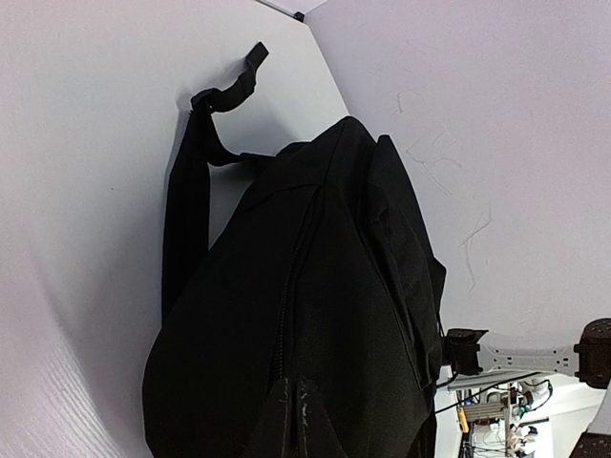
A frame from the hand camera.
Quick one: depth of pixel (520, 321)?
Roughly 649 millimeters from the viewpoint.
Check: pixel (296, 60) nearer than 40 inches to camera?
yep
